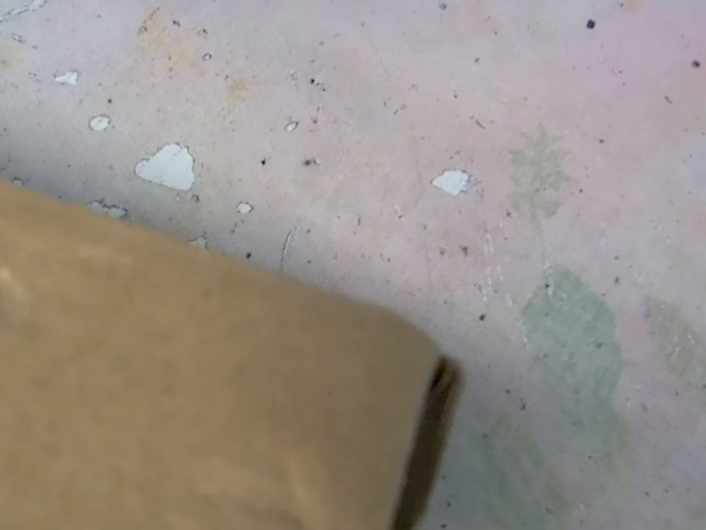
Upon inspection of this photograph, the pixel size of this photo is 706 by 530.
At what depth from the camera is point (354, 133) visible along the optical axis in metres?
0.251

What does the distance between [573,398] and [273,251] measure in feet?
0.348

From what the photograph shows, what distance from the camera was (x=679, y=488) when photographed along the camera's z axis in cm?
21.2

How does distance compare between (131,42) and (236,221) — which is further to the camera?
(131,42)

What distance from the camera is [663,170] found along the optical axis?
26.2cm

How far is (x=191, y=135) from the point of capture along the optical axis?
0.241 metres

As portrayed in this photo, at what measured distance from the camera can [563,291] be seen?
0.235 m

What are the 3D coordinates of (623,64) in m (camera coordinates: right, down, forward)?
(0.098, -0.068, 0.281)

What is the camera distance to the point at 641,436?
217 millimetres

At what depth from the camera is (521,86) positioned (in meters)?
0.270

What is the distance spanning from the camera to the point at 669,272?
0.244 metres

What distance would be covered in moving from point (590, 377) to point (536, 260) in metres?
0.040

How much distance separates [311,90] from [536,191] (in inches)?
3.47

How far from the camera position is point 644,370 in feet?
0.743

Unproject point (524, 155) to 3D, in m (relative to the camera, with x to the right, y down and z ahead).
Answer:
(0.058, -0.034, 0.256)

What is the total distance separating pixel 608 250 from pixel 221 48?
0.156 m

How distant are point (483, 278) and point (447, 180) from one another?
3.7 centimetres

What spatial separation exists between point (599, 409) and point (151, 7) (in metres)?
0.214

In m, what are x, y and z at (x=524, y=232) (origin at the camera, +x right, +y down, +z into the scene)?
(0.056, -0.008, 0.242)

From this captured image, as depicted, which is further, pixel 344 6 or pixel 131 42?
pixel 344 6
